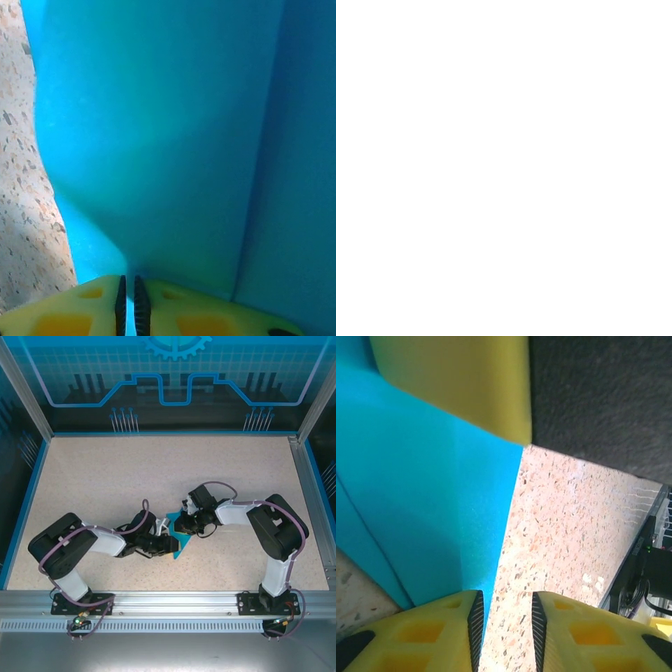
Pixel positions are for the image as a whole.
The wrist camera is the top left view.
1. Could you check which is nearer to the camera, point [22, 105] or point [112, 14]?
Between point [112, 14] and point [22, 105], the nearer to the camera turns out to be point [112, 14].
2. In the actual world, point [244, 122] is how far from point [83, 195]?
The distance of point [244, 122] from point [83, 195] is about 51 millimetres.
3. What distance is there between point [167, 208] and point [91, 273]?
Taking depth into account, point [167, 208] and point [91, 273] are 41 millimetres apart.
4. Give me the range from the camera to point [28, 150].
From the viewpoint of this photo, point [28, 150] is 105 millimetres away.
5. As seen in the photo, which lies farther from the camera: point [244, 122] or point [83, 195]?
Comparing how far point [244, 122] and point [83, 195] are from the camera, the farther is point [83, 195].
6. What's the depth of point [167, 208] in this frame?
The distance from the camera to point [167, 208] is 77 millimetres.
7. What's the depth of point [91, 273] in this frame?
The distance between the camera and point [91, 273] comes out to 104 millimetres.
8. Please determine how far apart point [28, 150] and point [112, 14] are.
The straight-line distance between point [28, 150] and point [112, 14] is 55 millimetres.
